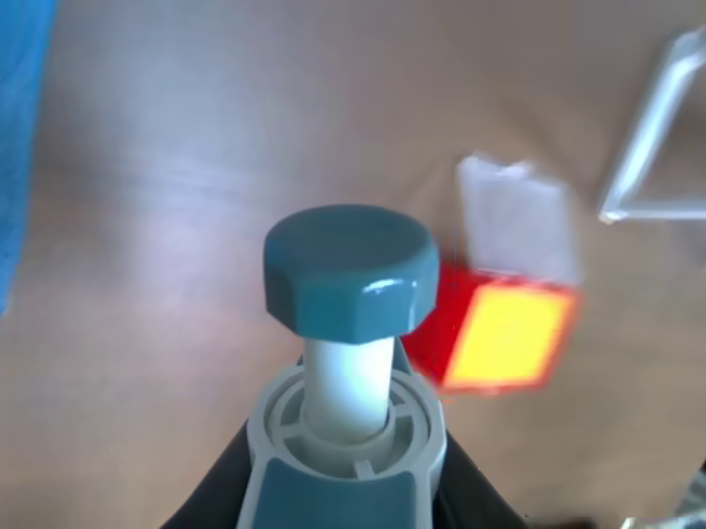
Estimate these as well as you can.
[request] Please tell me the depth of the point at (394, 441) as seen from the camera.
[reply] approx. 7.6 cm
[request] whether the point at (572, 106) is farther from the viewer than the point at (294, 155)
[reply] yes
[request] Compared with the point at (667, 497), is the point at (183, 365) closer to the camera?
[reply] yes
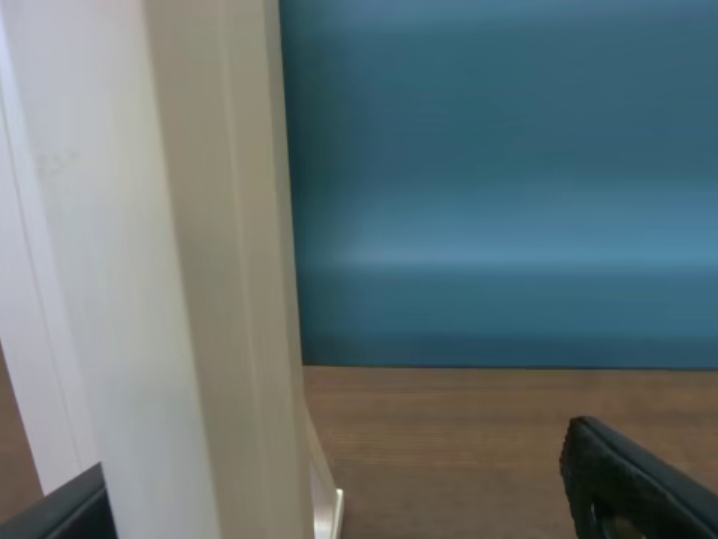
[request] Please tell me the depth of the point at (337, 503) as seen from the camera.
[reply] approx. 29.1 cm
[request] whether the point at (597, 476) is farther from the viewer than the point at (606, 378)
[reply] no
[request] Compared with the point at (350, 402), is the point at (394, 488) closer to the camera?
[reply] yes
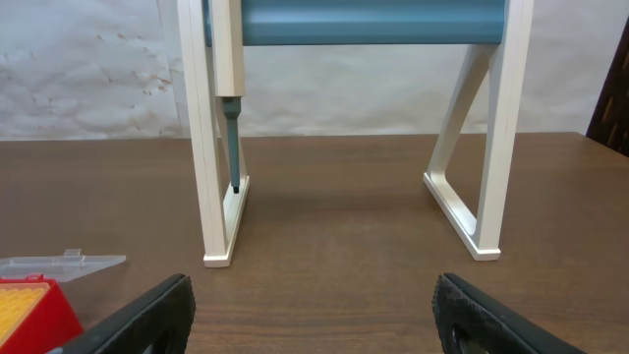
[request] Please tell me the depth of the point at (460, 75) as seen from the camera.
[reply] approx. 35.2 cm
[request] whether the point at (469, 324) is farther from the viewer than the point at (326, 33)
[reply] no
[request] Compared with the point at (391, 135), is the point at (118, 185) closer to the camera?
[reply] yes
